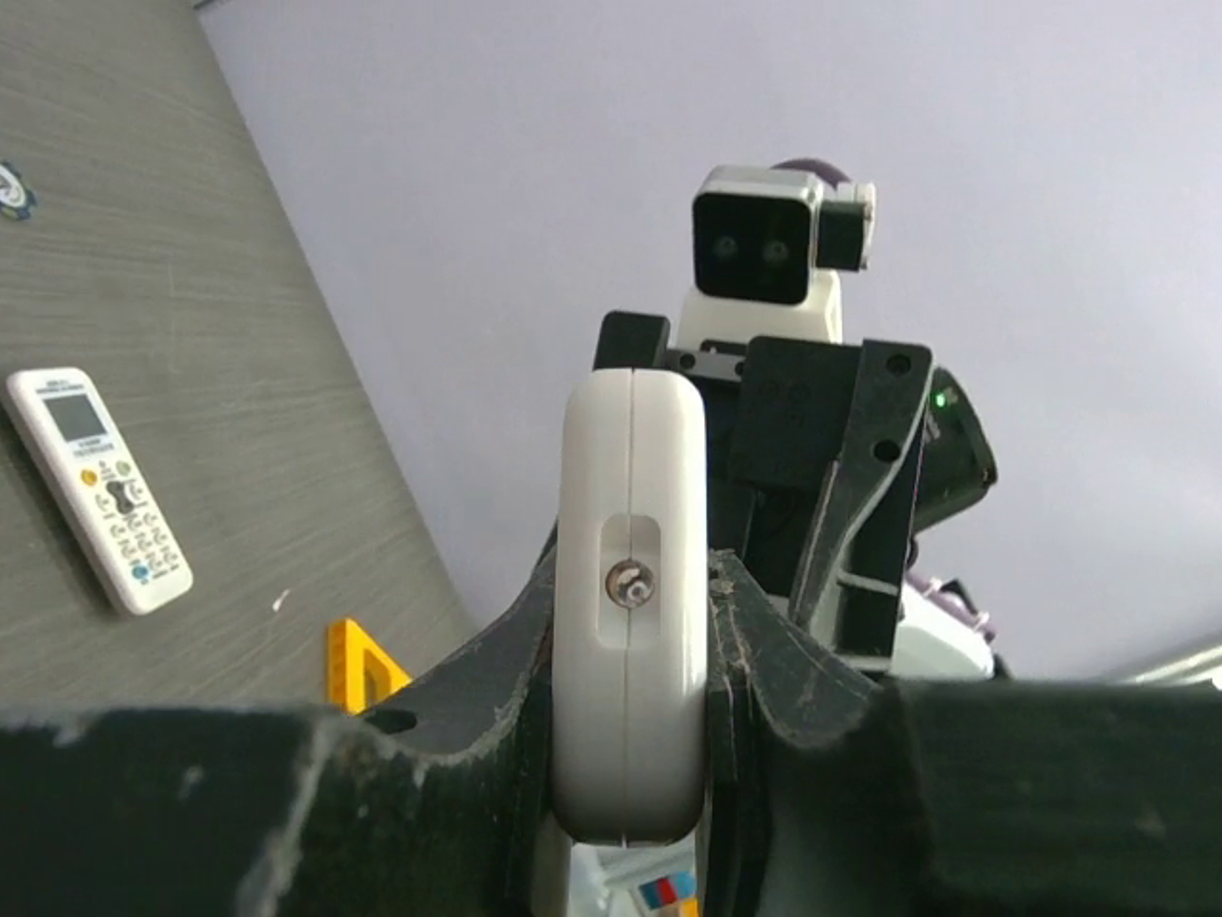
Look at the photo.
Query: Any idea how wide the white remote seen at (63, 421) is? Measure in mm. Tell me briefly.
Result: The span of the white remote seen at (63, 421) from edge to edge is 44 mm.
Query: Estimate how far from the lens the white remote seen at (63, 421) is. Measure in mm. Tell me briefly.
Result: The white remote seen at (63, 421) lies at roughly 405 mm from the camera.
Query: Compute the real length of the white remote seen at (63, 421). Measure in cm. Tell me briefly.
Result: In real life, the white remote seen at (63, 421) is about 13.1 cm long.
